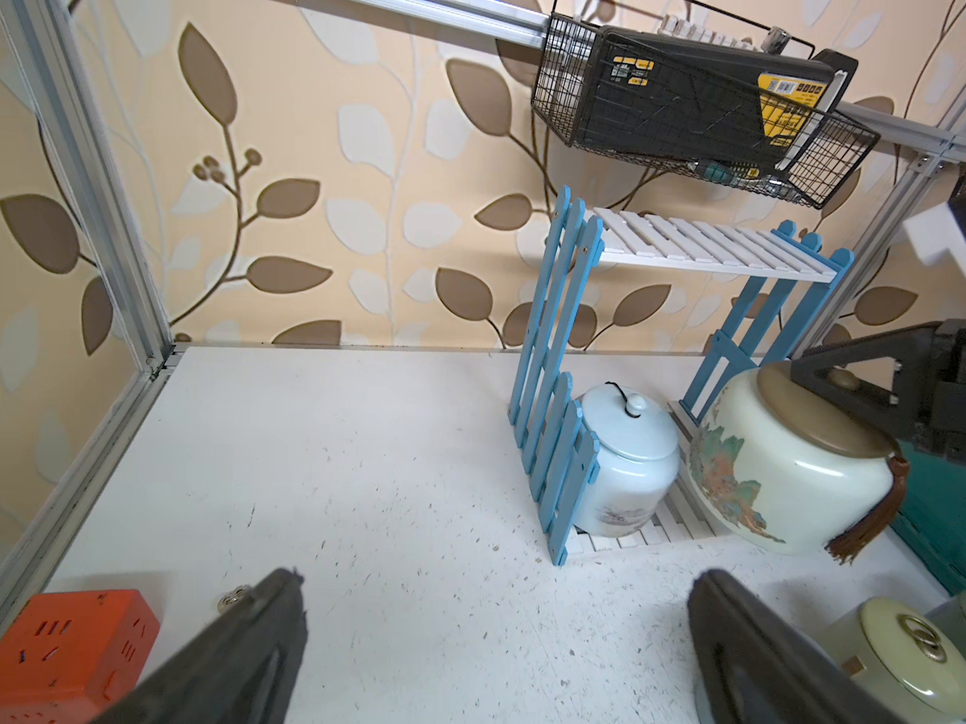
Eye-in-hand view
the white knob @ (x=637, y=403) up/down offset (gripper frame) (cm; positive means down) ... +12
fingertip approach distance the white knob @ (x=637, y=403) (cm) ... 27
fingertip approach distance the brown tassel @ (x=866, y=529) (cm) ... 16
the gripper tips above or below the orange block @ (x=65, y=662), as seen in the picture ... above
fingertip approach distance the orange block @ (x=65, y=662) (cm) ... 8
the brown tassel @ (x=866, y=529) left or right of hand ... right
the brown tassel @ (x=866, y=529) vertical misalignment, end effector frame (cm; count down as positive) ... +16
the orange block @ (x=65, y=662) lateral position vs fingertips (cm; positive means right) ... -26
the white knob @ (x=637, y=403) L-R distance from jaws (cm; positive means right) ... +13
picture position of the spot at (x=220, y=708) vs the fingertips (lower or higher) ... lower
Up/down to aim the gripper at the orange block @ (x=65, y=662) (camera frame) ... down
